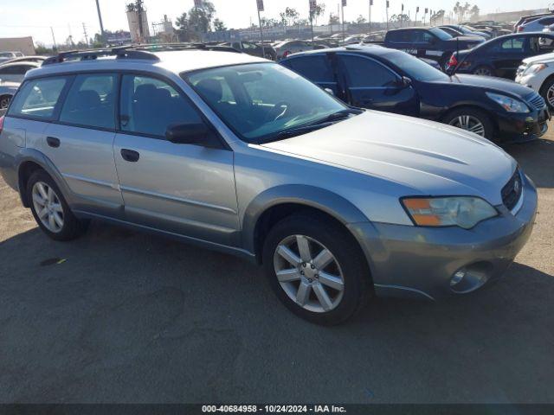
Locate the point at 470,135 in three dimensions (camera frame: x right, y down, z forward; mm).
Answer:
(1497, -559, 3658)

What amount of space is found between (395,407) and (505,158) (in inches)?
74.1

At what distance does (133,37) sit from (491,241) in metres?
27.7

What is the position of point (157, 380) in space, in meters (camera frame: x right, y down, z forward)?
(-0.68, 0.99, 2.69)

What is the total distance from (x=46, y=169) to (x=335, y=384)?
131 inches

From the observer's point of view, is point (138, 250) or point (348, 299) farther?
point (138, 250)

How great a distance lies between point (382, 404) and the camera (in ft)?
7.89

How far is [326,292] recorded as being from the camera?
297 centimetres

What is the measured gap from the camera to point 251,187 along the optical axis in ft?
9.99

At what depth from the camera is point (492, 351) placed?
8.92ft

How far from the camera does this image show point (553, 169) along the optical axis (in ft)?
19.4

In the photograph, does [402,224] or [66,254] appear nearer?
[402,224]

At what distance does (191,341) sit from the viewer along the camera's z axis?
3031 mm

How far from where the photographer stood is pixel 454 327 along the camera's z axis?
9.72ft

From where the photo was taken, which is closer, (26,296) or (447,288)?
(447,288)

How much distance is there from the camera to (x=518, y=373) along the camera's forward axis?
2527 millimetres

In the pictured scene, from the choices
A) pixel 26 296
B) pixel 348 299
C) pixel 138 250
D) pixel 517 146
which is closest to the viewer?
pixel 348 299

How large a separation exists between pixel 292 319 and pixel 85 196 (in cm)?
222

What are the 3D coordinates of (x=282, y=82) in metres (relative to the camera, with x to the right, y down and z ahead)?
(0.05, -1.06, 4.02)

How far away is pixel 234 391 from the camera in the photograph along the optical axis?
257 cm

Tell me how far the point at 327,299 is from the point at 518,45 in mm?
11284

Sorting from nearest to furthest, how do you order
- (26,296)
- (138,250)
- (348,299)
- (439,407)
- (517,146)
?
(439,407) < (348,299) < (26,296) < (138,250) < (517,146)

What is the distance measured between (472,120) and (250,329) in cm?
481
